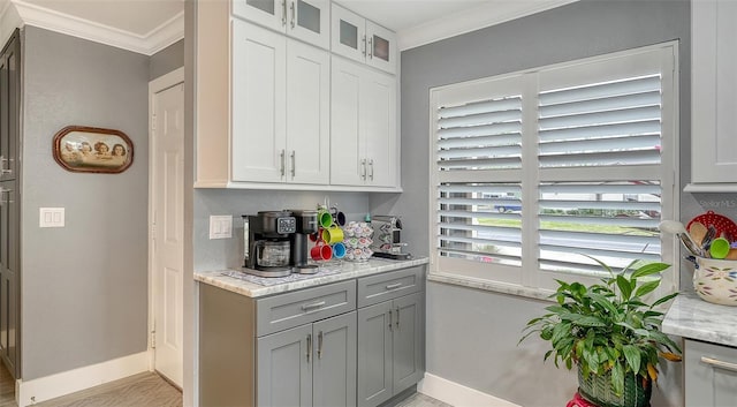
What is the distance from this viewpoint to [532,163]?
2316mm

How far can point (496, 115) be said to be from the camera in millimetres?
2465

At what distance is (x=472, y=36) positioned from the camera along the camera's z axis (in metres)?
2.60

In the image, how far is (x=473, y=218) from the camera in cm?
258

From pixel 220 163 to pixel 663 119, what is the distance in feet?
7.12

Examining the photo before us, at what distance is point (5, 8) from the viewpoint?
2.62 m

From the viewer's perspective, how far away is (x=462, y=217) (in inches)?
103

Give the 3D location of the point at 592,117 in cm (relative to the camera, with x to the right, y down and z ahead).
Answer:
(118, -45, 212)

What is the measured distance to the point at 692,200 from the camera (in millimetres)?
1872

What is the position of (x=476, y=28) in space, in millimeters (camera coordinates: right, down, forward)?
(688, -1118, 2568)

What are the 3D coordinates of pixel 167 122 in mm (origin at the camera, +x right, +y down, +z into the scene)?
(-1509, -605, 3020)

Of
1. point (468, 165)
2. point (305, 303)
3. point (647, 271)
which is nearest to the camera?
point (647, 271)

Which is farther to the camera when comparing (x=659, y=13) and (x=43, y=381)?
(x=43, y=381)

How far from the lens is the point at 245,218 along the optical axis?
7.21 feet

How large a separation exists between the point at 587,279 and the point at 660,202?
52 cm

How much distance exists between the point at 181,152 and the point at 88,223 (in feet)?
2.68

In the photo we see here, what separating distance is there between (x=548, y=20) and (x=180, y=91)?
2462 millimetres

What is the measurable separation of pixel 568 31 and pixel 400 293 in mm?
1818

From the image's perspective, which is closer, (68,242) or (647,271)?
(647,271)

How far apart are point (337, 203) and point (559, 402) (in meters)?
1.83

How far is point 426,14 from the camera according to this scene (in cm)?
261

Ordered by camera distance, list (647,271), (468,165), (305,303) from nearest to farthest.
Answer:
(647,271) → (305,303) → (468,165)
